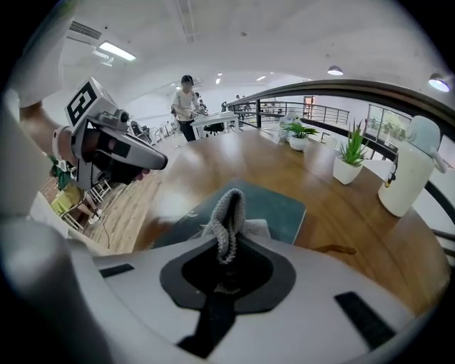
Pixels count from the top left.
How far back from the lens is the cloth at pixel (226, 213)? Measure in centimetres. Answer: It's about 9.8cm away.
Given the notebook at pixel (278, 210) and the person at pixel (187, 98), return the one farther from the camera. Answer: The person is deeper.
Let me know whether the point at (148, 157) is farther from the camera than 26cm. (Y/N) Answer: N
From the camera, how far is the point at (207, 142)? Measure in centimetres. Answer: About 52.3cm.
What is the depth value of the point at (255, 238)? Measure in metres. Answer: The point at (255, 238) sits about 0.086m away.
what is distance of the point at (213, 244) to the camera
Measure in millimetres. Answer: Roughly 77mm from the viewpoint.
